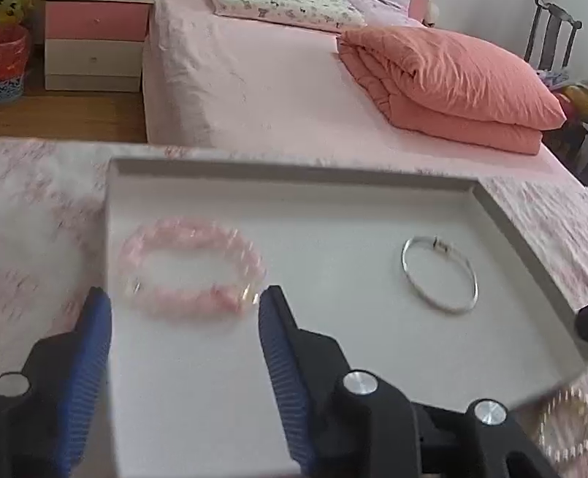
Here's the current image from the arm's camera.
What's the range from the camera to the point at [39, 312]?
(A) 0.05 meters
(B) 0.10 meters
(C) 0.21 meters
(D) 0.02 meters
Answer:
(C) 0.21 meters
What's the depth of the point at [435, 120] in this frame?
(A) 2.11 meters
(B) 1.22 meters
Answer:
(B) 1.22 meters
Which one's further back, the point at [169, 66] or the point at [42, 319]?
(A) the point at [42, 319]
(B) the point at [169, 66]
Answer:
(B) the point at [169, 66]
